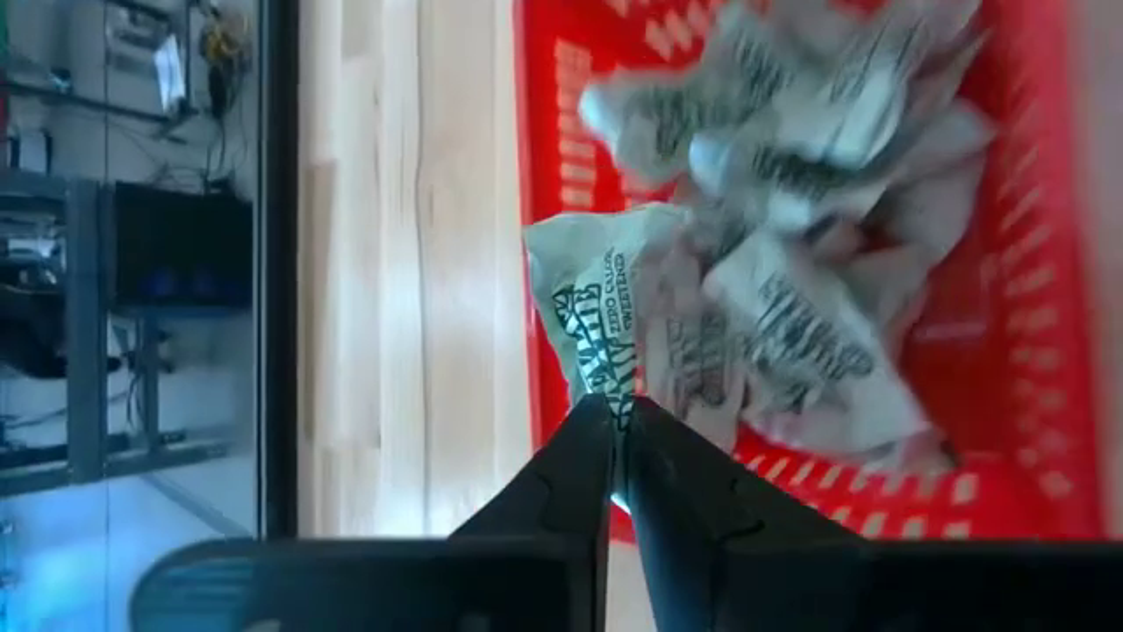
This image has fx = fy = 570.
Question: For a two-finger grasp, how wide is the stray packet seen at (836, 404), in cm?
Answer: 3.3 centimetres

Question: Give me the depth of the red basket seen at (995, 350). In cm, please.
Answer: 13.2 centimetres

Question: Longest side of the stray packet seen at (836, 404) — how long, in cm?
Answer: 5.7 centimetres

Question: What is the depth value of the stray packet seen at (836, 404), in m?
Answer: 0.137 metres

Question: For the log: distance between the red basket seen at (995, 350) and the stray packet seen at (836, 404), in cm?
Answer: 3.8 centimetres

